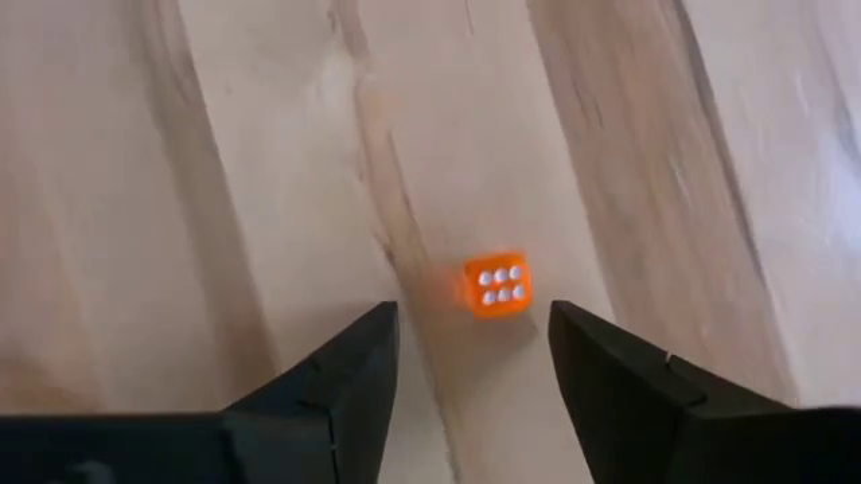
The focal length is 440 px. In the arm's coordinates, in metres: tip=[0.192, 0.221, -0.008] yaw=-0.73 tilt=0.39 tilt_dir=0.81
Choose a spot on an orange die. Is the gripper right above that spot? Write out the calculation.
Orange die: pixel (497, 284)
Going straight down, the gripper lands at: (481, 315)
Offset right in the picture ~ 0.004 m
Offset up in the picture ~ 0.008 m
Picture right, in the arm's axes = (cos(yaw), sin(yaw)) = (cos(-0.73), sin(-0.73)) = (0.745, -0.667)
Picture up, in the arm's axes = (-sin(yaw), cos(yaw)) = (0.667, 0.745)
Move = offset right * picture right + offset up * picture up = 0.004 * (0.745, -0.667) + 0.008 * (0.667, 0.745) = (0.008, 0.003) m
Target = tip + move = (0.192, 0.221) + (0.008, 0.003) = (0.200, 0.224) m
Length of the move = sqrt(0.008**2 + 0.003**2) = 0.009 m
Lined up (within 0.02 m)? 0.009 < 0.02, so yes
